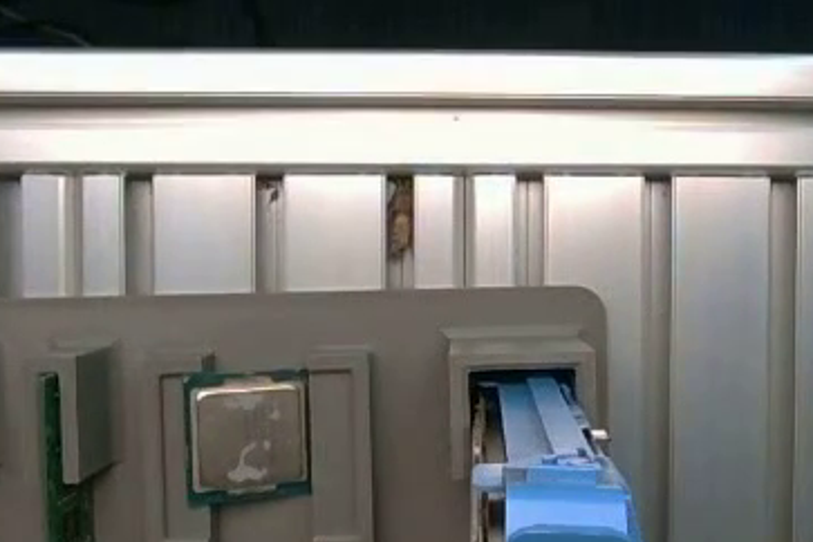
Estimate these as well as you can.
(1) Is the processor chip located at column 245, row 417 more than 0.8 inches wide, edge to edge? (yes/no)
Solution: yes
